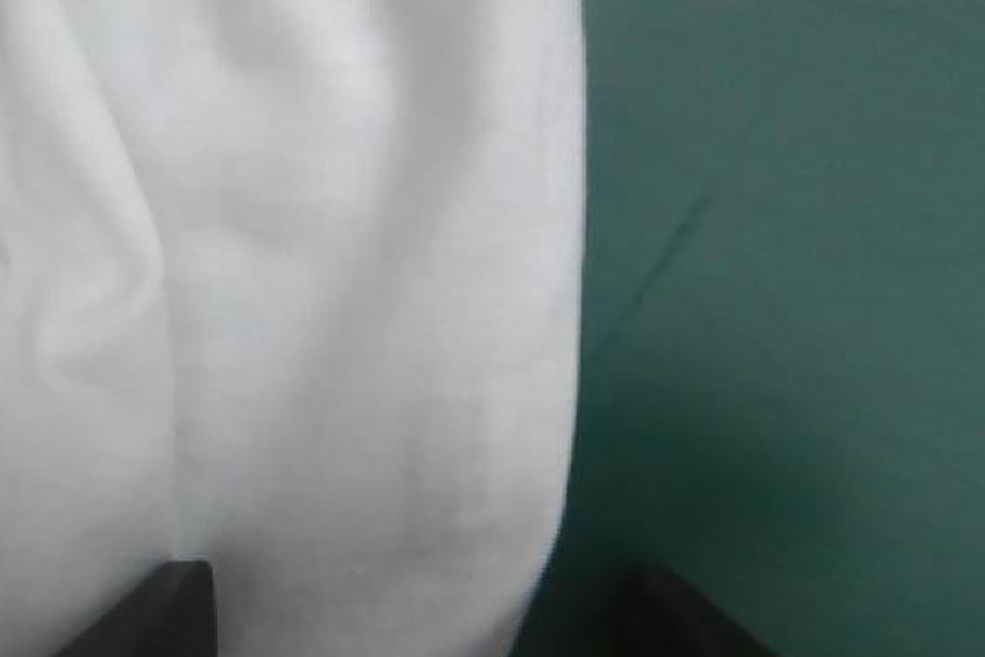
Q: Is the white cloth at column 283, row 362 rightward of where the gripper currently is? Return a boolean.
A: false
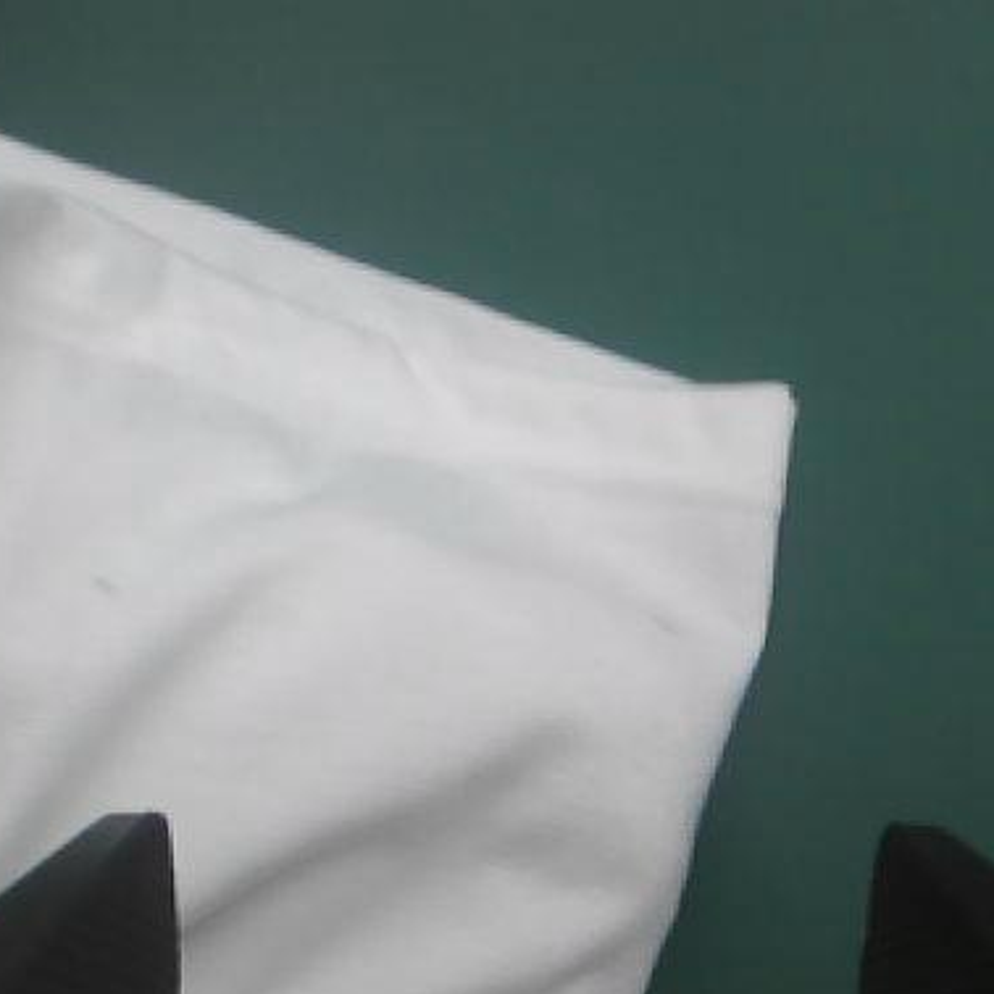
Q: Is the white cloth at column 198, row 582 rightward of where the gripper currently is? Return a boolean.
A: false
